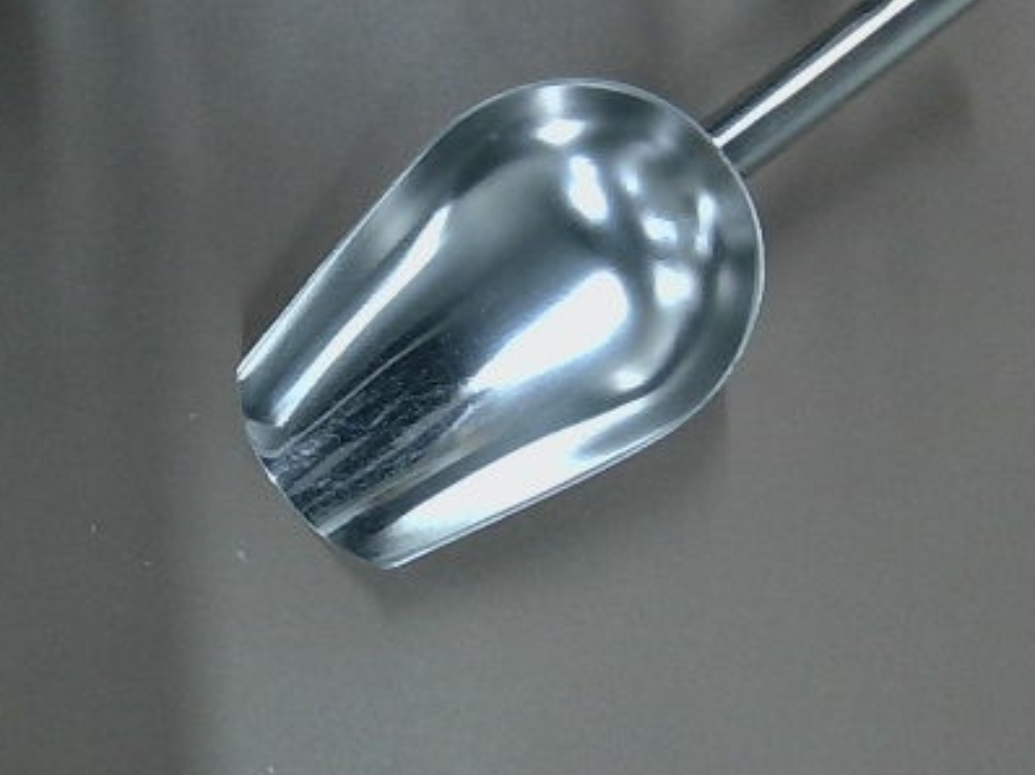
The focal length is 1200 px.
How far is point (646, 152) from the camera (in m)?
0.311
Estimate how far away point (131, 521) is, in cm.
35.0
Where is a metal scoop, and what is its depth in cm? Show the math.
Location: (544, 300)
Edge pixels: (545, 83), (760, 298)
Apparent span = sqrt((760 - 545)^2 + (298 - 83)^2) = 304 px
Actual span: about 7.8 cm
Depth = focal length * actual span / apparent span = 1200 * 7.8 / 304 = 30.8 cm
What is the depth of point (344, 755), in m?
0.351
